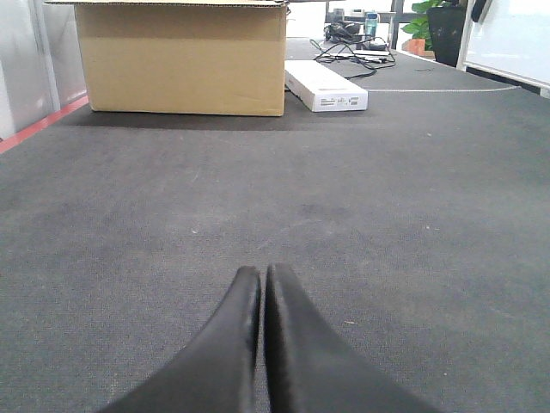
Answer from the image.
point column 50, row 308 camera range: 13.7 in
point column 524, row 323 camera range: 14.3 in
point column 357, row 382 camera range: 2.6 in
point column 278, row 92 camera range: 41.7 in
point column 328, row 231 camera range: 18.3 in
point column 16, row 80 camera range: 33.5 in
